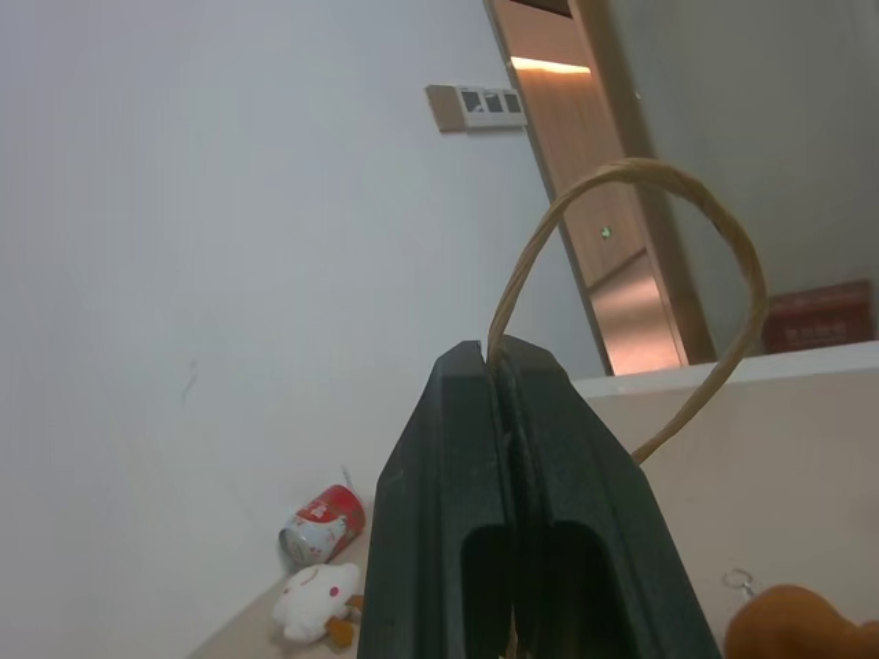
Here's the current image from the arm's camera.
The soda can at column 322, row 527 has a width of 2.4 in.
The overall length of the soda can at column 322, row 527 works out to 3.8 in.
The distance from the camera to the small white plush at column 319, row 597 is 19.0 in.
